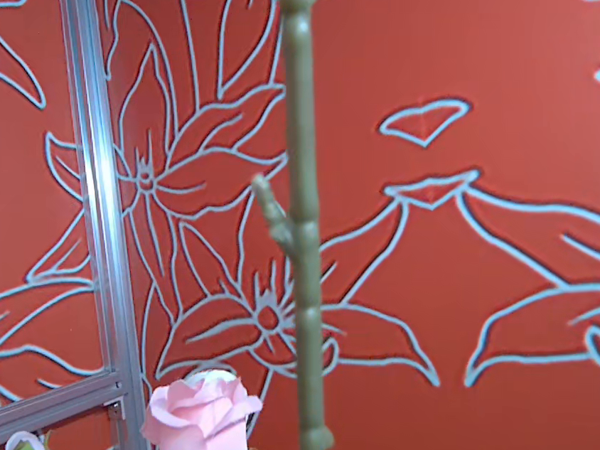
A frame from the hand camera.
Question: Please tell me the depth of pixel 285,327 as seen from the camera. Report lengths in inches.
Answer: Somewhere near 21.5 in.

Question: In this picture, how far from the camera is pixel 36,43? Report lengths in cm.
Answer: The depth is 63.3 cm.

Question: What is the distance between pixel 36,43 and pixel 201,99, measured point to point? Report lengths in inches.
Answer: About 9.0 in.

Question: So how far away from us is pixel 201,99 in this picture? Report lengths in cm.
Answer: The camera is 59.9 cm from pixel 201,99.

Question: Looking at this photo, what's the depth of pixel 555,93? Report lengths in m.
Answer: Close to 0.416 m.

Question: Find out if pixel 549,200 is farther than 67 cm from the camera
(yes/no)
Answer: No.

